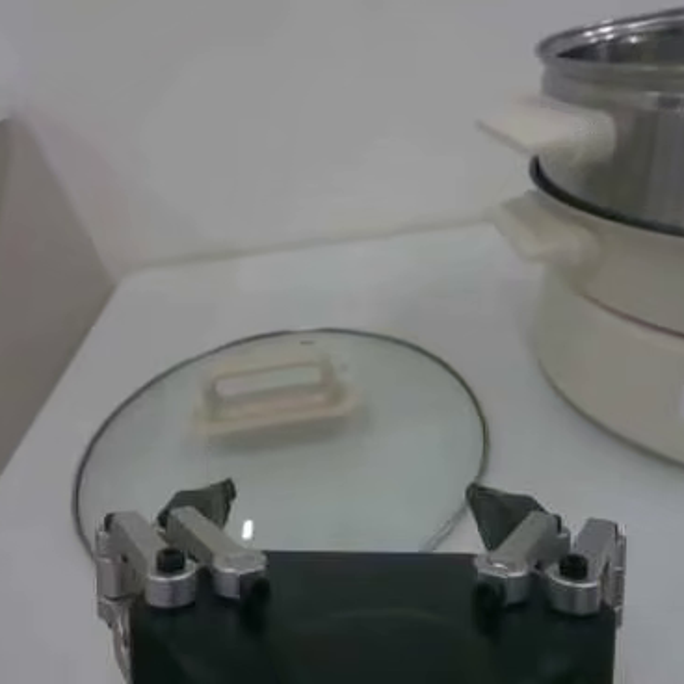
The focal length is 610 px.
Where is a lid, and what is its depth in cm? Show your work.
Pixel: (331, 417)
Edge pixels: (96, 436), (488, 442)
Span in pixels = sqrt((488 - 96)**2 + (442 - 436)**2) = 392 px
Physical span ~ 28.2 cm
Distance from the camera = focal length * physical span / span in pixels = 610 * 28.2 / 392 = 43.9 cm
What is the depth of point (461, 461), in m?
0.387
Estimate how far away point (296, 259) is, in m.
0.690
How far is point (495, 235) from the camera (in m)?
0.669
